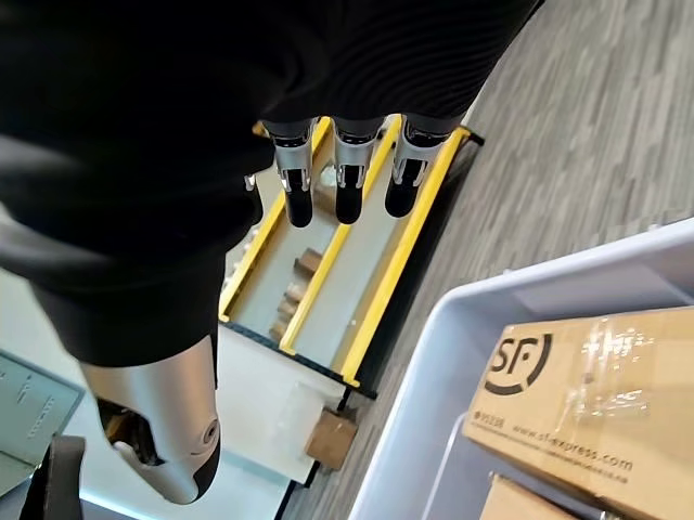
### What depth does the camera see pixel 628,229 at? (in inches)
25.9 inches

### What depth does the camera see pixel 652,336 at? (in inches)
8.8 inches

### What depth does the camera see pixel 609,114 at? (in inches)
32.1 inches

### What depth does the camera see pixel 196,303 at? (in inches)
2.6 inches

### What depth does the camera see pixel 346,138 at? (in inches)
5.8 inches

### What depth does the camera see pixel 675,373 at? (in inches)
7.9 inches

